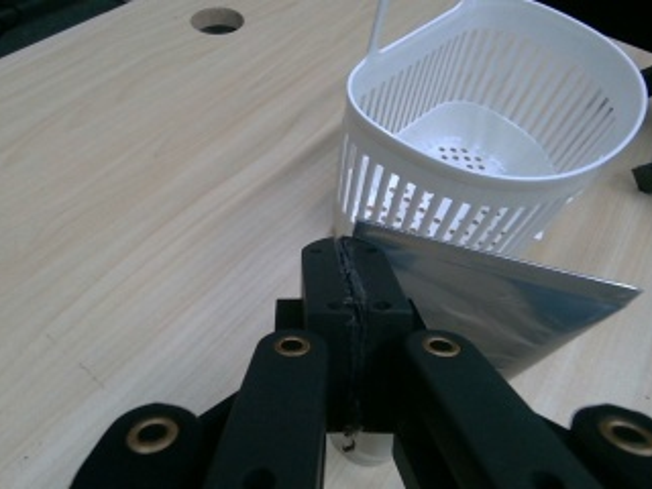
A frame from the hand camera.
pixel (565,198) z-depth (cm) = 20.0
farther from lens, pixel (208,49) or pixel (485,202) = pixel (208,49)
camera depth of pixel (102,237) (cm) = 25.7
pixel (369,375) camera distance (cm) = 8.2
